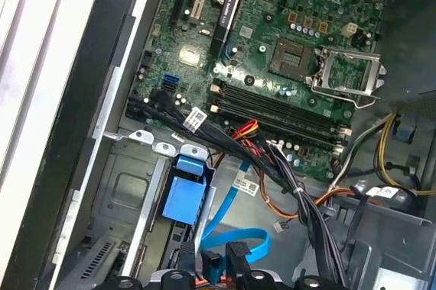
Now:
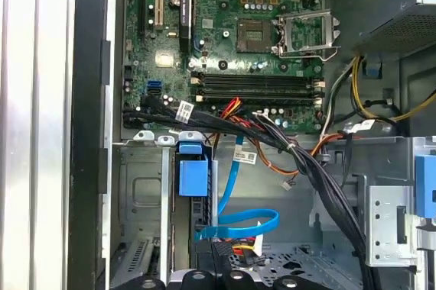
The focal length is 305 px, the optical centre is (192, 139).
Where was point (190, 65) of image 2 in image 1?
[215, 70]
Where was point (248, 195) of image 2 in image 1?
[234, 225]
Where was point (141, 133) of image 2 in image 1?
[139, 132]
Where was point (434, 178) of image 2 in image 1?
out of view
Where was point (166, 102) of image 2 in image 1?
[177, 102]
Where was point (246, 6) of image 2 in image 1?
[292, 26]
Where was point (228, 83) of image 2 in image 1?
[249, 101]
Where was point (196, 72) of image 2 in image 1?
[219, 79]
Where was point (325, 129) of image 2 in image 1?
[337, 180]
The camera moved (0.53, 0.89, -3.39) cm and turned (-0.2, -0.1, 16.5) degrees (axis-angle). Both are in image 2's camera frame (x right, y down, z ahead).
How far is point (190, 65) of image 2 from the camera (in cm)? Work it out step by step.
Match in image 1: (215, 70)
Lens distortion: small
Corrected for the turn = (215, 70) rotated by (0.2, 0.1, -16.5) degrees = (195, 65)
Disparity in x = 195 − 190 = 5 px, too small to triangulate
Depth by eye ≈ 36.9 cm
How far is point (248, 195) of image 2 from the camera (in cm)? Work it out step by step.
Match in image 1: (234, 225)
Lens distortion: small
Corrected for the turn = (234, 225) rotated by (0.2, 0.1, -16.5) degrees = (257, 208)
Disparity in y = 208 − 195 = 13 px
Pixels from centre = 208 − 139 = 69 px
Depth = (focal length × move down − pixels from centre × move ahead) ÷ disparity = (305 × 0.89 − 69 × (-3.39)) ÷ 13 = (271.45 − (-233.91)) ÷ 13 = 505.36 ÷ 13 = 38.9 cm
